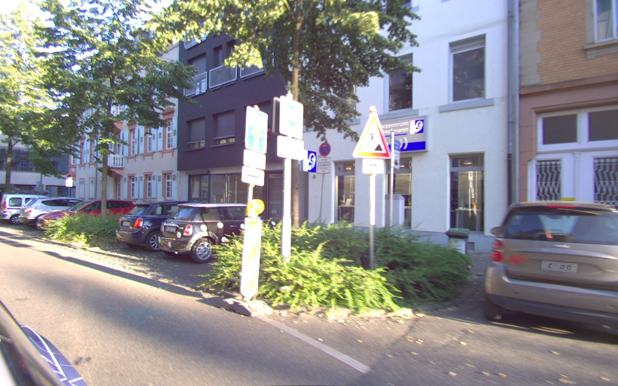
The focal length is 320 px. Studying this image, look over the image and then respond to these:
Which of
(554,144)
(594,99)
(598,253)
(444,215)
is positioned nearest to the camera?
(598,253)

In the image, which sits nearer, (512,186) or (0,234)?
(512,186)

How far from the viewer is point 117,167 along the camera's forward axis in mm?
23830

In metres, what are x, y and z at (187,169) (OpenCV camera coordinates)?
(-6.66, -1.27, 18.39)

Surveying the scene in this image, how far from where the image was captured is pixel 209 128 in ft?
56.7

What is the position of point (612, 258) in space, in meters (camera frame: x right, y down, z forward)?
(3.26, 0.69, 3.40)

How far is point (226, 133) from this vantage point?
16638mm

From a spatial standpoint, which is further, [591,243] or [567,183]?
[567,183]

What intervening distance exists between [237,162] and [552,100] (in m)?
12.3

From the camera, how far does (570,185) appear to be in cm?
830

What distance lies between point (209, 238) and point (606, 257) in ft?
23.8

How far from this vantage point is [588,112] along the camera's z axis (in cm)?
815

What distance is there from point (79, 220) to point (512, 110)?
1542cm

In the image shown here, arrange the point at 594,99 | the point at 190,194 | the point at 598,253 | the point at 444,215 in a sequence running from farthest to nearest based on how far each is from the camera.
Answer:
the point at 190,194, the point at 444,215, the point at 594,99, the point at 598,253

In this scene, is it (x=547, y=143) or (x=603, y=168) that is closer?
(x=603, y=168)

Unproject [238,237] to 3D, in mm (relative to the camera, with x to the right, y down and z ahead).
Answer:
(-1378, 943, 6798)

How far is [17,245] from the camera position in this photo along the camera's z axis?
10.7 meters

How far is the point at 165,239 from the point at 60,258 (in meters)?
3.07

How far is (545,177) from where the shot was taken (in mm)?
8703

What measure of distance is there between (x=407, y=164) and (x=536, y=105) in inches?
157

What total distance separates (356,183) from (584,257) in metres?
8.48

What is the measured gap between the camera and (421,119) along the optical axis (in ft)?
33.7

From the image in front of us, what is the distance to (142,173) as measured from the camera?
2226 cm
